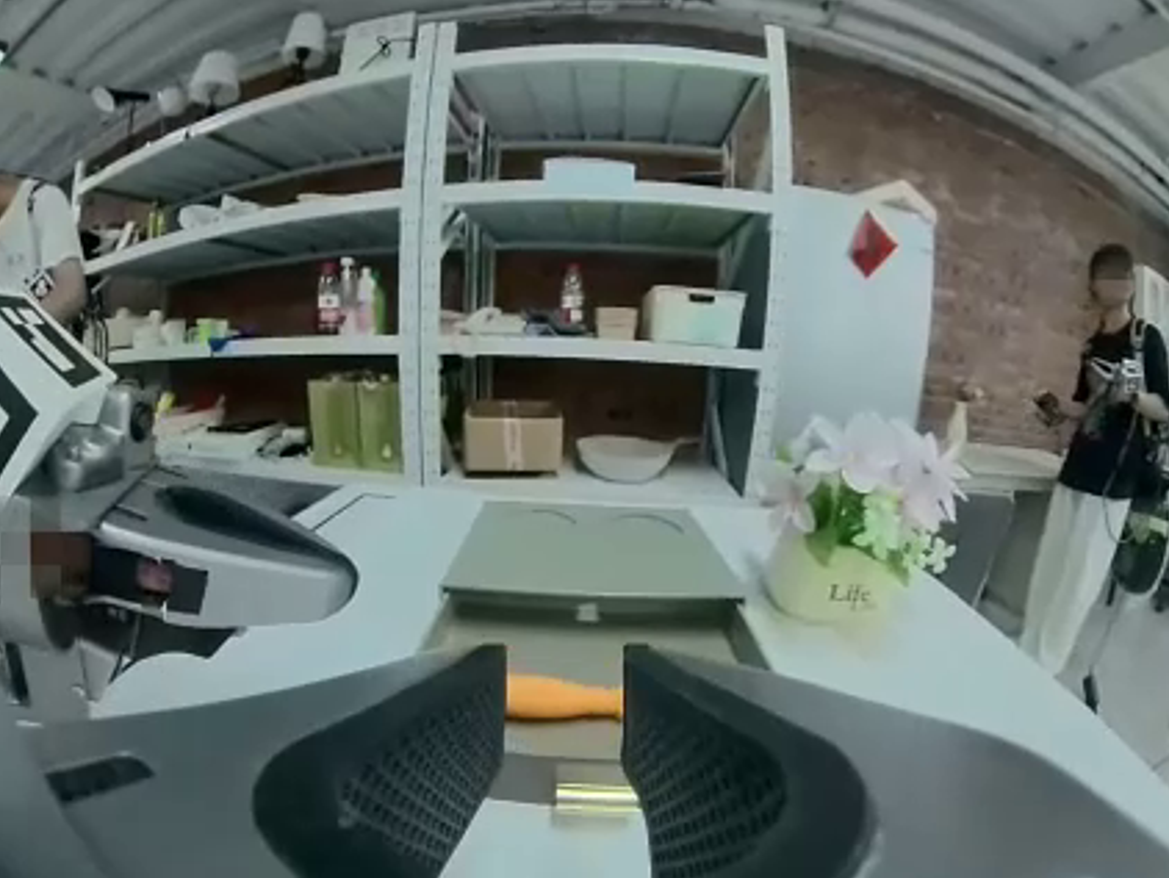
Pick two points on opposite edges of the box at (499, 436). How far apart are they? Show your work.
Actual size: about 28.0 cm
Edge pixels: (463, 436), (563, 436)
Apparent size = 563 - 463 = 100 px
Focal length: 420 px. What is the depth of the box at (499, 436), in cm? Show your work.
Distance = focal length * actual size / apparent size = 420 * 28.0 / 100 = 117.6 cm
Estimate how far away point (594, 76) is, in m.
1.000
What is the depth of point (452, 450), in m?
1.383
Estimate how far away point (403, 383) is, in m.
1.156
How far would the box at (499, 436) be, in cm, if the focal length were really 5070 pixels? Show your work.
Distance = focal length * actual size / apparent size = 5070 * 28.0 / 100 = 1419.6 cm
